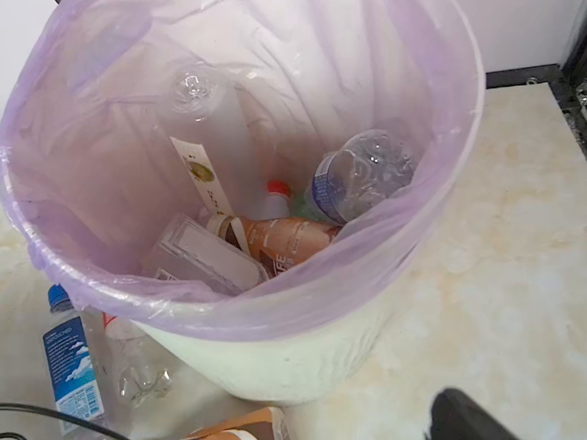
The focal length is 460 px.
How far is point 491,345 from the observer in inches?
18.55

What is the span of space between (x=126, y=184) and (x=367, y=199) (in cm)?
20.0

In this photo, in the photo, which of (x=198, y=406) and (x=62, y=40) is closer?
(x=62, y=40)

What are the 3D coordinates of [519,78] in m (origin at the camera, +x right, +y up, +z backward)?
(0.282, 0.176, -0.639)

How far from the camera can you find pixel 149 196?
1.371 ft

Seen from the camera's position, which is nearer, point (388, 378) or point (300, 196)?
point (388, 378)

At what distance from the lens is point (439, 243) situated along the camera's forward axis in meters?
0.518

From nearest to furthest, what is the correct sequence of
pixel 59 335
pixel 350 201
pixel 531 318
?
1. pixel 350 201
2. pixel 59 335
3. pixel 531 318

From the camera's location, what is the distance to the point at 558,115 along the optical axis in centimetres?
58.1

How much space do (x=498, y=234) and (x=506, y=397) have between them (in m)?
0.145

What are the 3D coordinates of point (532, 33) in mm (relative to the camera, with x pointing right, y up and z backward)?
(288, 220, -611)

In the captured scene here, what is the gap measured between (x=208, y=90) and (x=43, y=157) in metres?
0.147

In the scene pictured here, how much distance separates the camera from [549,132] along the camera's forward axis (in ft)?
1.875

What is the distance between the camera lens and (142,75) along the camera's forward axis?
13.77 inches

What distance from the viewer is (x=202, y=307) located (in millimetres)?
181

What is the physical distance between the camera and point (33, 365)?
18.67 inches

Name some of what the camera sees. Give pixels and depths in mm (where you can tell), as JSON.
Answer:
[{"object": "blue-capped bottle", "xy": [73, 369], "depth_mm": 418}, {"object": "bin", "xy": [278, 362]}]

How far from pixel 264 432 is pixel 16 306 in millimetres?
327
